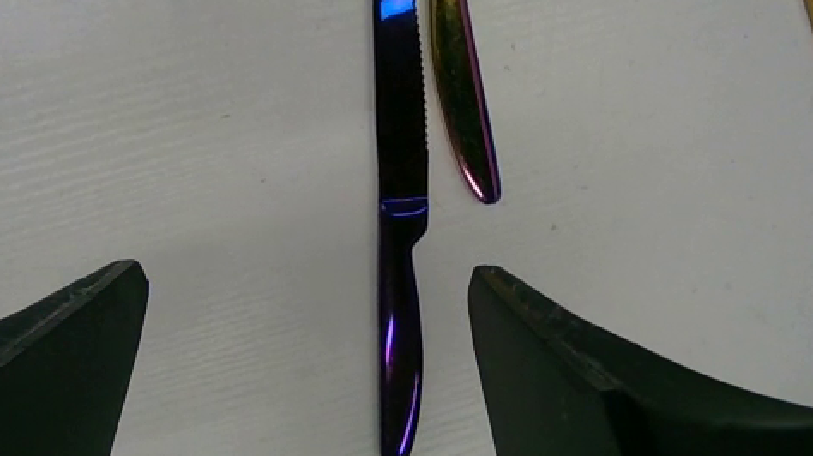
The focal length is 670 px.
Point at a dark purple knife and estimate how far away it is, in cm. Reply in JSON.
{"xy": [400, 88], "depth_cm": 24.2}
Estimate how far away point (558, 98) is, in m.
0.256
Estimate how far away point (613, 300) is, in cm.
28.1
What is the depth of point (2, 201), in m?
0.222
